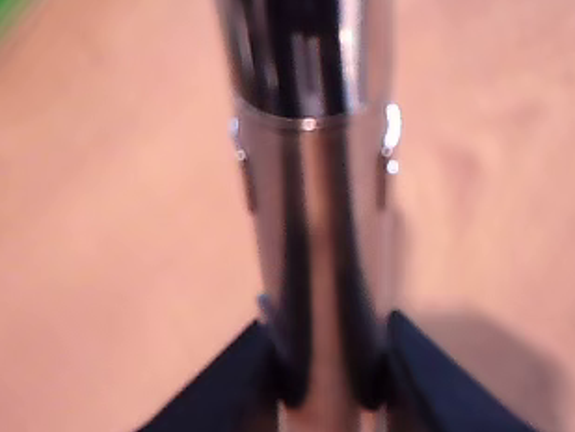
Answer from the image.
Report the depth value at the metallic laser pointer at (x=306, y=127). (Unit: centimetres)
8.0 cm.
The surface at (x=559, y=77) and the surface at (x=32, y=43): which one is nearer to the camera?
The surface at (x=559, y=77) is closer.
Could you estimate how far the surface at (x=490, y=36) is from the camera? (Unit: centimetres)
The depth is 27.0 cm.
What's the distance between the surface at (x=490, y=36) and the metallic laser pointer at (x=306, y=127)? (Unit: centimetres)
About 20.6 cm apart.
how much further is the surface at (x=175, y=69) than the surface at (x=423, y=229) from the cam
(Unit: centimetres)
4.4 cm more distance.
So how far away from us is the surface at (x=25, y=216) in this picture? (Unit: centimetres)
It's about 28.3 cm away.
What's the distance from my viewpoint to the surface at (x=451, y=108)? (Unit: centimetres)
It's 26.3 cm away.
